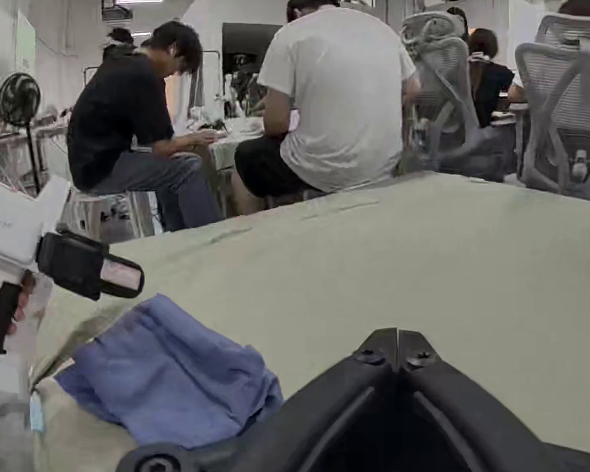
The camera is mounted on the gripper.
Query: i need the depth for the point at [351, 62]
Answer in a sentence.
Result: It's roughly 38.7 inches from the lens.
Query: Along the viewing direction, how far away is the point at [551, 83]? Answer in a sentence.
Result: I'd say 31.2 inches.
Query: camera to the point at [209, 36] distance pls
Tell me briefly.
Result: Estimated at 220.8 inches.
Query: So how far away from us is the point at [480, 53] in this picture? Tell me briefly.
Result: Depth: 54.2 inches.
